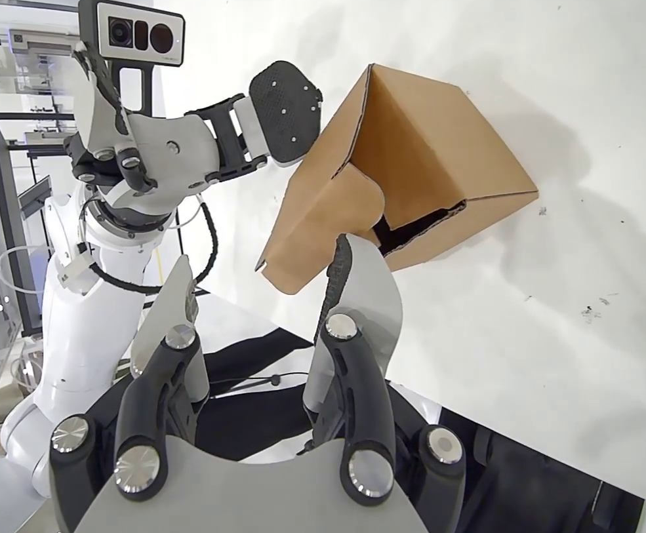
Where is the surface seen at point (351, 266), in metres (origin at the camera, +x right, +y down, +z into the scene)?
(0.008, 0.000, 0.107)

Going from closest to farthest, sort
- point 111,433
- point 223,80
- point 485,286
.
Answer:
point 111,433 < point 485,286 < point 223,80

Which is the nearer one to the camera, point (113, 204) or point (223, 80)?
point (113, 204)

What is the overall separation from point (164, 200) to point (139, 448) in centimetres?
17.1

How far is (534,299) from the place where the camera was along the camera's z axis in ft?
0.635

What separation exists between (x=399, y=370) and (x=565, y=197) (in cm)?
17.3

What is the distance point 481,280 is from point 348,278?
14.3 centimetres

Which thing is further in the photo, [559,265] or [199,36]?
[199,36]

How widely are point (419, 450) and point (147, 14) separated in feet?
0.871

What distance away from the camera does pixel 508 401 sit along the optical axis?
0.216m

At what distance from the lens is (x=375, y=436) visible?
0.066 m

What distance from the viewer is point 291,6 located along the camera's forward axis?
28.0 centimetres

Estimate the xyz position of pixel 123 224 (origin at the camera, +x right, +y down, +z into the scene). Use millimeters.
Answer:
(-151, -31, 215)

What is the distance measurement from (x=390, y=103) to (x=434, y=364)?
19.0 centimetres

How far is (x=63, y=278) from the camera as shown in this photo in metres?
0.247

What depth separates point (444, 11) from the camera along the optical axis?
0.191 metres

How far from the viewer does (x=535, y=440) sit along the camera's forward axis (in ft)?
0.680

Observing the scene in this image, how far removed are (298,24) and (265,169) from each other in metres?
0.152

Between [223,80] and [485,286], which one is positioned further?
[223,80]

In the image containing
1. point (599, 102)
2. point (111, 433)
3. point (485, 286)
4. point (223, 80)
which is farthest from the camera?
point (223, 80)

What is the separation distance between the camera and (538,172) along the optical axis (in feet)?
0.586

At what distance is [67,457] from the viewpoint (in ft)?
0.190

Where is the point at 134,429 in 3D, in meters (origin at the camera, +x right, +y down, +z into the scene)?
(-0.039, 0.034, 0.061)
